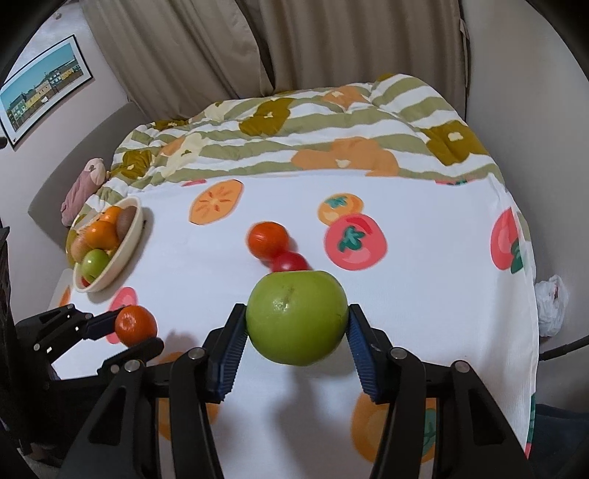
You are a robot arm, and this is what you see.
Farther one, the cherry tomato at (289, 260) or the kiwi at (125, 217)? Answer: the kiwi
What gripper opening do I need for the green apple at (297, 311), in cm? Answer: about 4.9 cm
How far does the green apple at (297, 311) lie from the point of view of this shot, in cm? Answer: about 9.6 cm
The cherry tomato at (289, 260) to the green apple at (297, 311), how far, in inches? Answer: about 3.4 in
